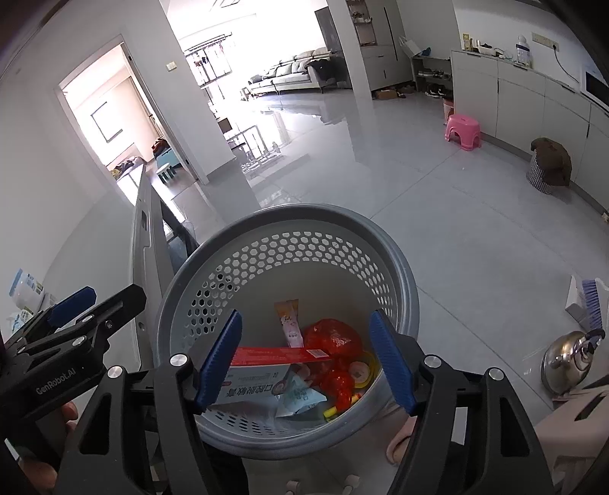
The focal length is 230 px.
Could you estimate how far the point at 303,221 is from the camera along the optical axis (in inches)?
11.00

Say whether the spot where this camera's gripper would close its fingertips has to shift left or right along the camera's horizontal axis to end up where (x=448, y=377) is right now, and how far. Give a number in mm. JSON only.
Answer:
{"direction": "right", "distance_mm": 47}

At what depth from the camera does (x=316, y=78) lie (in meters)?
3.238

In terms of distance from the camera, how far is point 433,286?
0.891 m

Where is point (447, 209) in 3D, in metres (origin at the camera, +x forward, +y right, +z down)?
(1.111, 0.790, -0.279)

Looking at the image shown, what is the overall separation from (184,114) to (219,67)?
15.497 ft

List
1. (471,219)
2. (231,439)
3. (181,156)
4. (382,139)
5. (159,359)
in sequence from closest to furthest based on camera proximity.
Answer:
(231,439) < (159,359) < (471,219) < (382,139) < (181,156)

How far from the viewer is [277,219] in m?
0.284

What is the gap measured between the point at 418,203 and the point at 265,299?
1167mm

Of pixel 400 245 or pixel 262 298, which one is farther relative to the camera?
pixel 400 245

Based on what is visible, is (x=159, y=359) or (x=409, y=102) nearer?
(x=159, y=359)

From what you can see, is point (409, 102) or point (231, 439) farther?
point (409, 102)

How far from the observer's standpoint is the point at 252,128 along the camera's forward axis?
3.058 metres

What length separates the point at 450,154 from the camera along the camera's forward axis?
1414 millimetres

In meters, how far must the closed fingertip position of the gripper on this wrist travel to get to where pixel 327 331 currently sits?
0.224

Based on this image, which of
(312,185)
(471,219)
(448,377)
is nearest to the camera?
(448,377)

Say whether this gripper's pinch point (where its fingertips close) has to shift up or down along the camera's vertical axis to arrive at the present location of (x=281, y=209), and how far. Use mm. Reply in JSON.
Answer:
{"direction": "up", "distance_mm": 97}

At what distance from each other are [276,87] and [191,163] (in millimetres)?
3754

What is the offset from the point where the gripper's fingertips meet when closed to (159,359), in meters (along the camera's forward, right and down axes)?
(0.053, -0.145, 0.061)

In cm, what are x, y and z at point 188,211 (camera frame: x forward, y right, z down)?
(195.4, -109.0, -45.1)

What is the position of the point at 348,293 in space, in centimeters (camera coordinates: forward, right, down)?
(31.3, 5.8, 4.6)

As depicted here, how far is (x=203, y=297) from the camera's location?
283 millimetres

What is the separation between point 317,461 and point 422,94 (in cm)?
404.0

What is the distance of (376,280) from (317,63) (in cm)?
452.4

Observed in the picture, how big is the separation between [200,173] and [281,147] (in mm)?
884

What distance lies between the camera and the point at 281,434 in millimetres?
157

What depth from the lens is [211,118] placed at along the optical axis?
1.836 m
